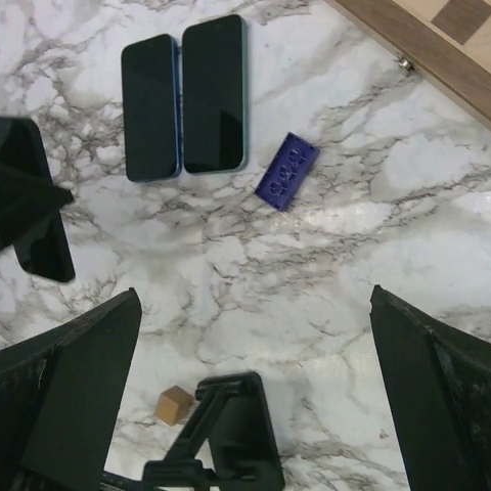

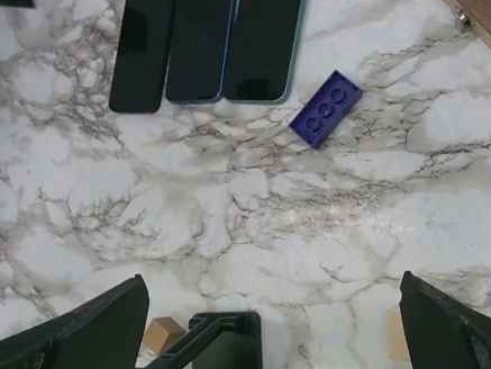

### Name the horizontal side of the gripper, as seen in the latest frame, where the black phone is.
Left

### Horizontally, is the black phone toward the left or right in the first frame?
Left

